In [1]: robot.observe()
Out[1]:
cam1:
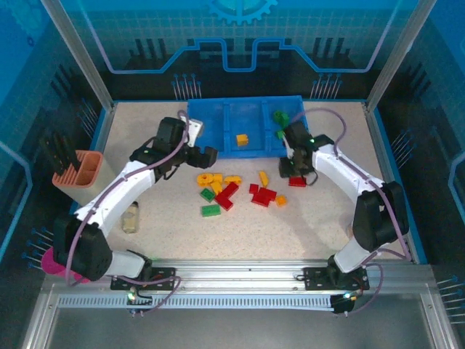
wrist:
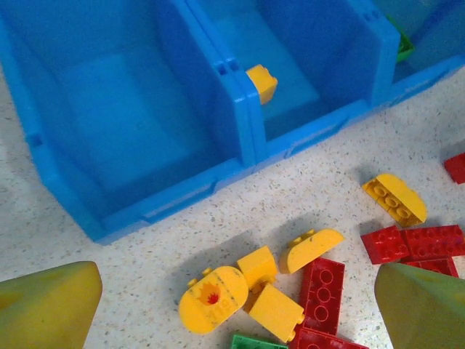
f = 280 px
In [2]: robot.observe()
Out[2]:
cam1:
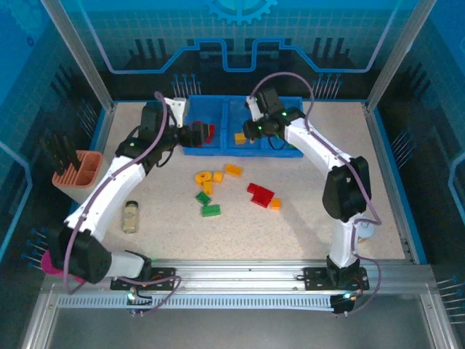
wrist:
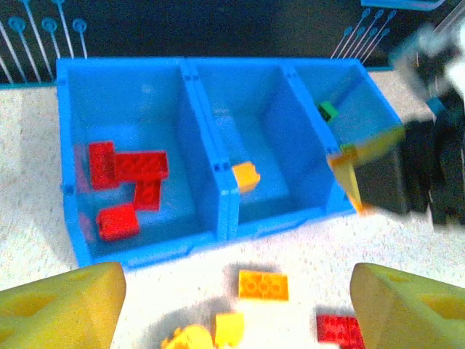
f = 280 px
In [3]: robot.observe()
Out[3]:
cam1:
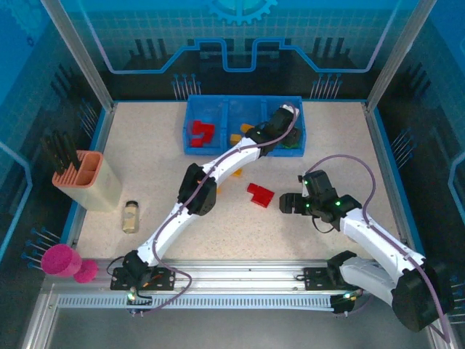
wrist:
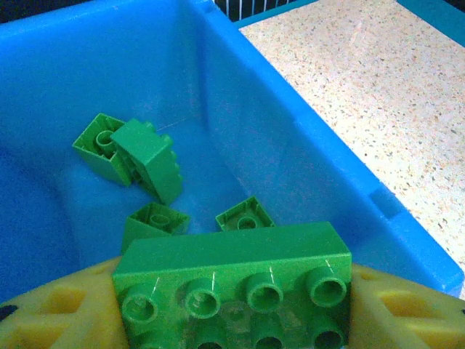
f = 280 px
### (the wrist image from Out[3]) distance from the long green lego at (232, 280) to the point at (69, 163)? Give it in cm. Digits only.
19.5

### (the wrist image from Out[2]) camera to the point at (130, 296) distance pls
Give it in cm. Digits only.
32.2

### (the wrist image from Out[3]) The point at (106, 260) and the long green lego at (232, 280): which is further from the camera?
point at (106, 260)

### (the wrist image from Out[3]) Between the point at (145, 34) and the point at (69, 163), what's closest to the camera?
point at (145, 34)

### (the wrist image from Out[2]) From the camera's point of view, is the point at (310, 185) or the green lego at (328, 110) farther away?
green lego at (328, 110)

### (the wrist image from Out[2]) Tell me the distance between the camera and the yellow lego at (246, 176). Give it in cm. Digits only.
40.1

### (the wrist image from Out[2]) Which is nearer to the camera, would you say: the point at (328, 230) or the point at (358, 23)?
point at (328, 230)

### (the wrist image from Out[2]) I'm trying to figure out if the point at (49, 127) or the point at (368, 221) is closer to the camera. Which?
point at (49, 127)

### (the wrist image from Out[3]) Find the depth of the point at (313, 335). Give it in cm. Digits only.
7.5

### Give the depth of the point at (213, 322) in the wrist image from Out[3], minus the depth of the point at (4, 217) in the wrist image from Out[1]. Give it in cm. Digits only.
-19.6

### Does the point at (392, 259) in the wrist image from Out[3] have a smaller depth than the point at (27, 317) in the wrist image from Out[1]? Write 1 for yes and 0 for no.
0

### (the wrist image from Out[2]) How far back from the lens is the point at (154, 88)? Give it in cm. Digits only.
38.2

